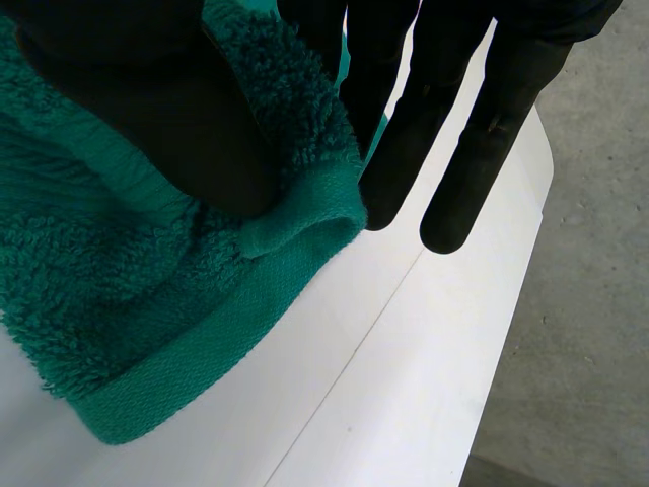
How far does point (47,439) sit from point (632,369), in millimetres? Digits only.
917

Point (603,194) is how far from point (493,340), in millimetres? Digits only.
430

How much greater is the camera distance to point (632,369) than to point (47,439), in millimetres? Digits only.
618

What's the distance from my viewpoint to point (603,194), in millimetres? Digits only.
602

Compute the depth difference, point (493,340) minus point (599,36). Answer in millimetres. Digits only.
-184

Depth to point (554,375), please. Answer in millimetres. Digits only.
837

